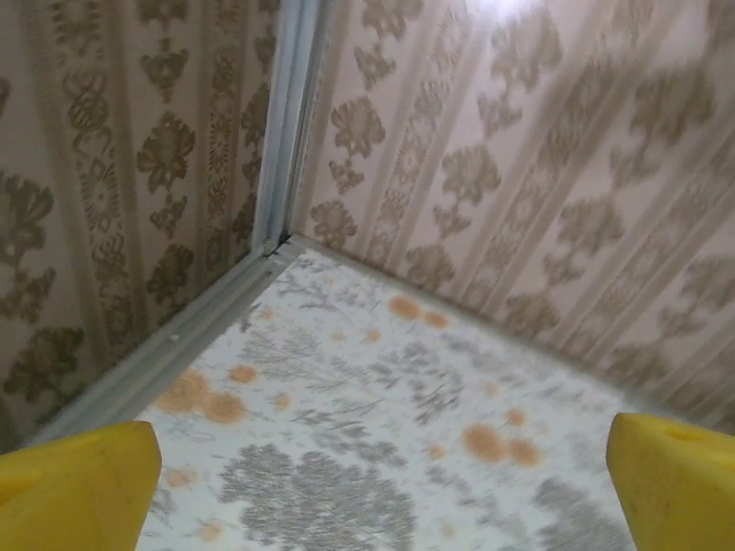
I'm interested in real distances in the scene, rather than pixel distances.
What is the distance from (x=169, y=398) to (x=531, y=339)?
434 millimetres

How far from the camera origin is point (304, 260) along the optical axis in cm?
56.6

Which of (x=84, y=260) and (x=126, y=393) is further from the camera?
(x=126, y=393)

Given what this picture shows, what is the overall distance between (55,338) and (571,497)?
18.29 inches

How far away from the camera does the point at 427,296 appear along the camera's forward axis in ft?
1.931

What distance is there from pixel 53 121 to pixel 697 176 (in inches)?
20.97

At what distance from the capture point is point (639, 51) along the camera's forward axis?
0.395 metres

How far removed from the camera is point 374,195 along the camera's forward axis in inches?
22.13

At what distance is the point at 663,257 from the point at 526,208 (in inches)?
5.98

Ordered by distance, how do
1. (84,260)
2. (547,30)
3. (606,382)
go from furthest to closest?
(606,382)
(547,30)
(84,260)

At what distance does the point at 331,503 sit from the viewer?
1.142 feet

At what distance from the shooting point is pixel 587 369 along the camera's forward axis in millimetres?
573

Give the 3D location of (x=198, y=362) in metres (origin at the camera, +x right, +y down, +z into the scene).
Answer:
(-0.160, 0.080, 0.413)

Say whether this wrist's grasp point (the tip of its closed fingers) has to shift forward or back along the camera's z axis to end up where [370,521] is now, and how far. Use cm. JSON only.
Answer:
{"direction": "forward", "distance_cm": 25.2}

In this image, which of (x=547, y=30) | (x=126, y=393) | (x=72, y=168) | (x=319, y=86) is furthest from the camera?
(x=319, y=86)

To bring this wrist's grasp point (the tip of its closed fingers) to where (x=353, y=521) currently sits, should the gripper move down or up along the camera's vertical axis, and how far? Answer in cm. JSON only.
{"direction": "down", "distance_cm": 15.5}

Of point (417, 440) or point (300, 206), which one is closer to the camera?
point (417, 440)

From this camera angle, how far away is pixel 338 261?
0.599 m

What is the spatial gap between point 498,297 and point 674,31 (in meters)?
0.321

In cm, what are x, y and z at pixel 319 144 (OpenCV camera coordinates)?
(-6.4, -16.3, 55.3)

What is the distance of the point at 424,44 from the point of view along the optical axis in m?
0.454

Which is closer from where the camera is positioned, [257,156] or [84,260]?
[84,260]

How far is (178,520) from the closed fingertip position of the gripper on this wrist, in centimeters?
29.2

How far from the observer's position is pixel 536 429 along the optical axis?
1.498 feet

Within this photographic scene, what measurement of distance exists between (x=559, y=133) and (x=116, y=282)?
0.446 m

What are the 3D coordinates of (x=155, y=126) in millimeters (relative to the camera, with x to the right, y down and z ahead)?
(-172, -119, 355)

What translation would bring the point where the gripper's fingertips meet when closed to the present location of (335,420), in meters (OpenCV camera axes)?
(-0.034, 0.097, 0.311)
